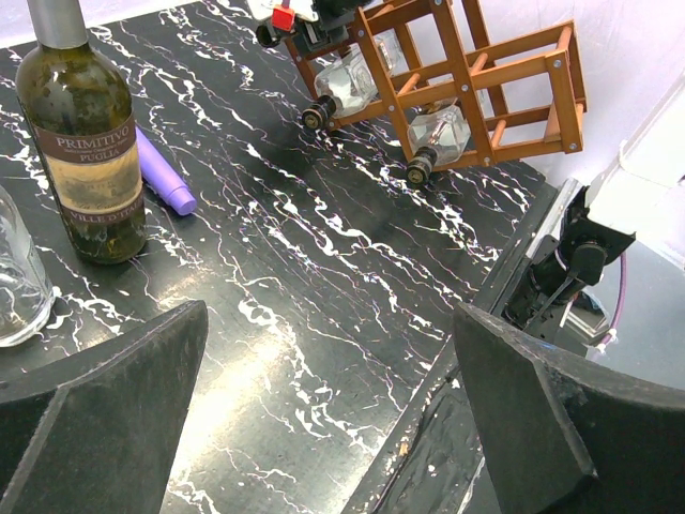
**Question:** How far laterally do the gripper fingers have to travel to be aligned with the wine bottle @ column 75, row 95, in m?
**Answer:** It comes to 0.175 m left.

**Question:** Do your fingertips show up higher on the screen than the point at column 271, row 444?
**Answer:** Yes.

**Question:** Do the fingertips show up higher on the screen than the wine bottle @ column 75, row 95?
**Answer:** No.

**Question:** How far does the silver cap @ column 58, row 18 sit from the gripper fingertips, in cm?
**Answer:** I estimate 25.8 cm.

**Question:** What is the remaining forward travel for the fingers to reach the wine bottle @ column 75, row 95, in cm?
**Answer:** 18.5 cm or so.

